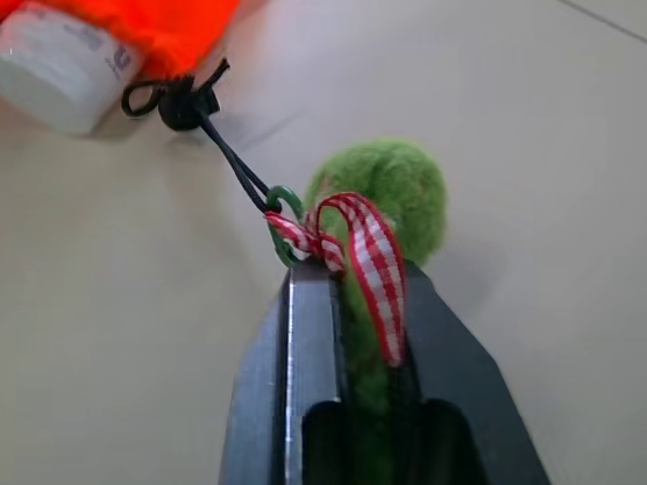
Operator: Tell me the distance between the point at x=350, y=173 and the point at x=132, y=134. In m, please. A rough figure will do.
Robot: 0.11 m.
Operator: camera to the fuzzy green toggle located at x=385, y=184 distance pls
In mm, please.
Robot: 93 mm.
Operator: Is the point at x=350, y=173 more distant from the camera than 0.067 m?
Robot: Yes.
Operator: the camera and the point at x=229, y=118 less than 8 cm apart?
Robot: No.
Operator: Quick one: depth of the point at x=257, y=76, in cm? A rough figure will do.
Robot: 19 cm.
